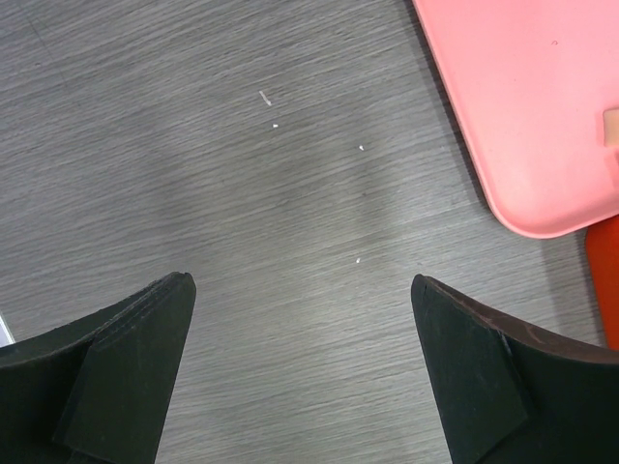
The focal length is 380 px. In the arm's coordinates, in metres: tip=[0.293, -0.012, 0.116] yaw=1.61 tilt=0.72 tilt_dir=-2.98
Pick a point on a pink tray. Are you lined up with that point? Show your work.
Pink tray: pixel (529, 67)
Going straight down, the gripper lands at: (320, 236)
Offset right in the image: about 0.120 m
Offset up in the image: about 0.102 m
Image right, in the arm's axes = (cos(yaw), sin(yaw)) = (cos(1.61), sin(1.61)) = (-0.039, 0.999)
Image up, in the arm's axes = (-sin(yaw), cos(yaw)) = (-0.999, -0.039)
Move = offset right * image right + offset up * image up = 0.120 * (-0.039, 0.999) + 0.102 * (-0.999, -0.039) = (-0.107, 0.116) m
New position = tip + move = (0.293, -0.012) + (-0.107, 0.116) = (0.186, 0.104) m
Distance to move = sqrt((-0.107)^2 + 0.116^2) = 0.158 m
Lined up (within 0.02 m)? 0.158 >= 0.02, so no
